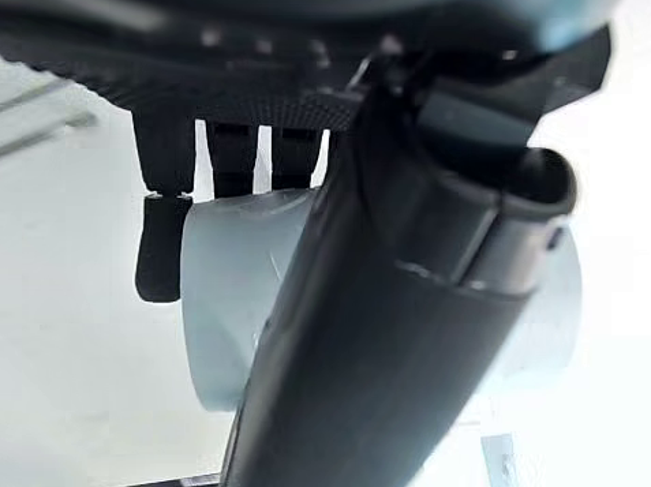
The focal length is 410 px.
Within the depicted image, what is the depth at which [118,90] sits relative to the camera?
0.231ft

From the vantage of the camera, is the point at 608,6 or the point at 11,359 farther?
the point at 11,359

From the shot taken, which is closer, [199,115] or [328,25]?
[328,25]

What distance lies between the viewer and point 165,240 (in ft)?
0.426

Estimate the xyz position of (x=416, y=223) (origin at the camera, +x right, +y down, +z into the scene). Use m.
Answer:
(0.011, -0.003, 0.052)

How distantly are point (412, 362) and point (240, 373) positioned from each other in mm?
51

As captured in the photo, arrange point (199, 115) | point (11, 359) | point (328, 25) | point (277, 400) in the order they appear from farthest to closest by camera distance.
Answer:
point (11, 359)
point (199, 115)
point (277, 400)
point (328, 25)

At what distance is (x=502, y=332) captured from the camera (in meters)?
0.064

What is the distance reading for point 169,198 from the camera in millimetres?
131

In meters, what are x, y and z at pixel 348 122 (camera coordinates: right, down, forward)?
(0.005, -0.027, 0.091)

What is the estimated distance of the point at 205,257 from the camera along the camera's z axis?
101 millimetres

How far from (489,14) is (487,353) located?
0.046 meters

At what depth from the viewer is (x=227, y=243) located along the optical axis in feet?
0.339

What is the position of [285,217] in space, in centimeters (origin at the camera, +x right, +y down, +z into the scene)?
(-1.0, -0.7, 10.7)

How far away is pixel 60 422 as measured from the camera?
0.465 m

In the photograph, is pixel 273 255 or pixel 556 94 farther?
pixel 273 255

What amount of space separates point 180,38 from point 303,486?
71 mm

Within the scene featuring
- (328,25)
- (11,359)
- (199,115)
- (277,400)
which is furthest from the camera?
(11,359)

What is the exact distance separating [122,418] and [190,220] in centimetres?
43.1

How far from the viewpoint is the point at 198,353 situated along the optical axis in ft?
0.323

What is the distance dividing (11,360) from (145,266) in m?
0.415

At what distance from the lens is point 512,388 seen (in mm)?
102
